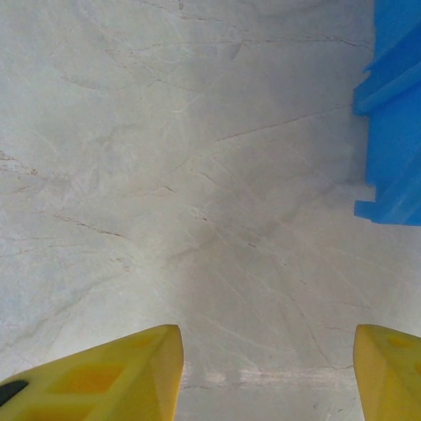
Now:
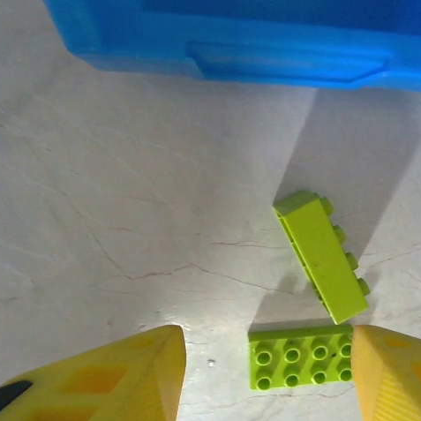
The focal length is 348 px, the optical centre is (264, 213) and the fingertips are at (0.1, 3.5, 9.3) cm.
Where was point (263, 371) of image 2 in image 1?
out of view
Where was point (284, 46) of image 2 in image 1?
out of view
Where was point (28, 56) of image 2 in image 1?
[281, 194]
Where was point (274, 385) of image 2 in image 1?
out of view
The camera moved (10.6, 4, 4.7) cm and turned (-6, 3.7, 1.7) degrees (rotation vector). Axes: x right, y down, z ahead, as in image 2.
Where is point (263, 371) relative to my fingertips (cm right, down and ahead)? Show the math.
Match in image 1: out of view, so can't triangulate
Estimated depth ≈ 19.4 cm
Right of the camera = (x - centre x) * depth / focal length = (263 - 264) * 19.4 / 348 = -0.1 cm
Down from the camera = (y - centre y) * depth / focal length = (371 - 213) * 19.4 / 348 = 8.8 cm
Offset = (right, down, depth) - fingertips = (-0.1, 8.8, 19.4) - (0.1, 3.5, 9.3) = (-0.2, 5.3, 10.1) cm
Would the fingertips close on that exact spot? no
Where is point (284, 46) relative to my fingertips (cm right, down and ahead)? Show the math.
Match in image 1: out of view, so can't triangulate
Estimated depth ≈ 12.3 cm
Right of the camera = (x - centre x) * depth / focal length = (284 - 264) * 12.3 / 348 = 0.7 cm
Down from the camera = (y - centre y) * depth / focal length = (46 - 213) * 12.3 / 348 = -5.9 cm
Offset = (right, down, depth) - fingertips = (0.7, -5.9, 12.3) - (0.1, 3.5, 9.3) = (0.6, -9.4, 3.0) cm
Would the fingertips close on that exact spot? no
